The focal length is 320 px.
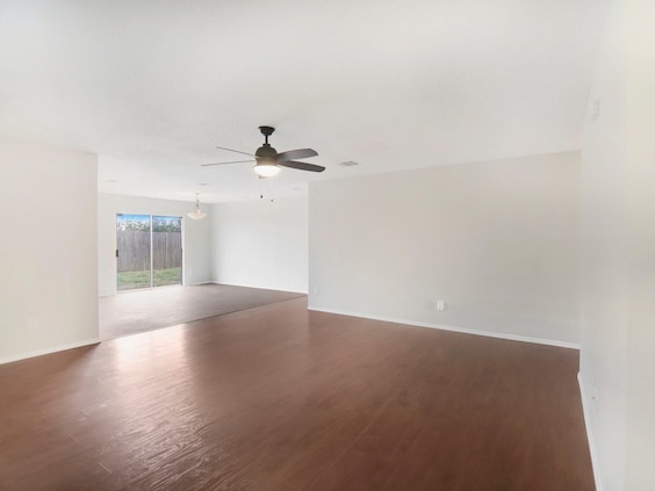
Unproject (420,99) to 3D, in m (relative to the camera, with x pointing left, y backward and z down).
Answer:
(-0.77, -2.62, -1.20)

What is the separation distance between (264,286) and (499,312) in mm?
6473

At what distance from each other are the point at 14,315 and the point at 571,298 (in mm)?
6798

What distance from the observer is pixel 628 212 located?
1224mm

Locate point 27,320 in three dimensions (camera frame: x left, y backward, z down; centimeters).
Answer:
(357, -391, 90)

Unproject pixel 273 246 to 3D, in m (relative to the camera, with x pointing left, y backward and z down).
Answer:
(1.53, -9.16, 0.03)

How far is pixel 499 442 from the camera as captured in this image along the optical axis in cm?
223

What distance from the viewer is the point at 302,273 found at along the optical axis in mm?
8598

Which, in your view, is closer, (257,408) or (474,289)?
(257,408)

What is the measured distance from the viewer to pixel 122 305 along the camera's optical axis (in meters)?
7.01

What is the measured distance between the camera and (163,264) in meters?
9.53

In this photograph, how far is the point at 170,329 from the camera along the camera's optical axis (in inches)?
205

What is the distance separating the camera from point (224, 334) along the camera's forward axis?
4.85 m

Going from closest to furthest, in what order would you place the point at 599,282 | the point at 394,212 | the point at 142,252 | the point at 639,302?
1. the point at 639,302
2. the point at 599,282
3. the point at 394,212
4. the point at 142,252

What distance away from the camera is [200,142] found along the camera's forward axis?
384 centimetres

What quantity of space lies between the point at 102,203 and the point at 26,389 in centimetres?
638

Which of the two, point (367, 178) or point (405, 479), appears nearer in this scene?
point (405, 479)

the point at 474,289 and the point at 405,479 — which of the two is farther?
the point at 474,289

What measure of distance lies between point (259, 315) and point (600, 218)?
5372 mm

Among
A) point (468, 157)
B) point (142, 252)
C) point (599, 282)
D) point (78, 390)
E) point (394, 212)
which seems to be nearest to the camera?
point (599, 282)

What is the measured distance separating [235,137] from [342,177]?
2.63 meters

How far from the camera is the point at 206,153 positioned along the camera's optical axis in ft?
14.3

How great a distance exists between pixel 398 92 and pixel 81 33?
2050 mm
